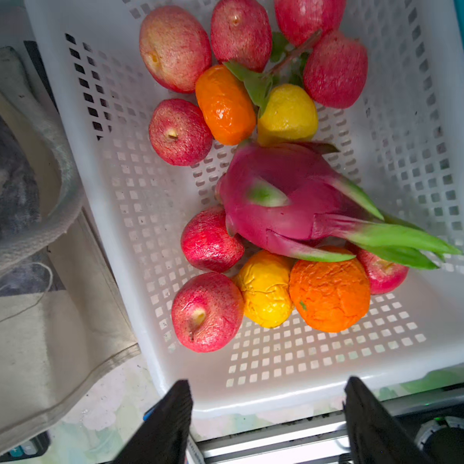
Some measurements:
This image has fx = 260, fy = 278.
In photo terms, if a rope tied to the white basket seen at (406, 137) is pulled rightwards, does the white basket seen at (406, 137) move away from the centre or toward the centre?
away from the centre
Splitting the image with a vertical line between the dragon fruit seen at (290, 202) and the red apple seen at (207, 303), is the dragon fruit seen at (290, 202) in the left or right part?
right
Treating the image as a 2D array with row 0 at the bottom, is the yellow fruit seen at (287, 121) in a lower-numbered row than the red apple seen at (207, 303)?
no
